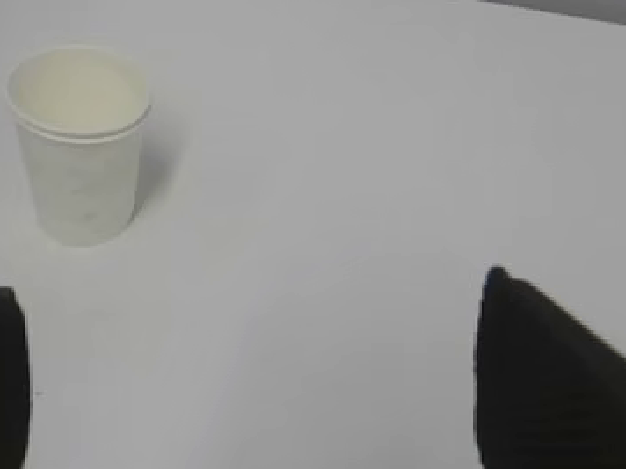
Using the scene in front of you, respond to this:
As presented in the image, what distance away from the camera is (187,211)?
50.1 cm

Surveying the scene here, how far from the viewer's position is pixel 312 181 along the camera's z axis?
1.740ft

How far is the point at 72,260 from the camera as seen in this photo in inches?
18.26

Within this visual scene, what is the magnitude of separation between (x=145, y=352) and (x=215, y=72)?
0.239m

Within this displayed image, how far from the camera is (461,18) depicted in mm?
684

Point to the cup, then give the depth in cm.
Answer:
(80, 144), 40.5 cm

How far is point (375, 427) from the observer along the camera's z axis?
1.378 ft

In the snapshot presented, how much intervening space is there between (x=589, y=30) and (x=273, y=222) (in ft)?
1.135

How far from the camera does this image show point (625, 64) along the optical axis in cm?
66.4

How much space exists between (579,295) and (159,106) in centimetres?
28.4

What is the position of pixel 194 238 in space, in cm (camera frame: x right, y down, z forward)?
(-6.7, 0.2, 48.6)

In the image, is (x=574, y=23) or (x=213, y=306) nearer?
(x=213, y=306)

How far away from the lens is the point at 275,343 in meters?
0.445

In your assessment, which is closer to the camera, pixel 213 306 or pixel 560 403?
pixel 560 403

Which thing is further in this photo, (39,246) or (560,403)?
(39,246)

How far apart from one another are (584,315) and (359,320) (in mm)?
124

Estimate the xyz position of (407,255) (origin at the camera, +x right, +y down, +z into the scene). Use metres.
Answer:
(0.053, 0.012, 0.499)

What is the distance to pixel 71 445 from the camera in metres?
0.392
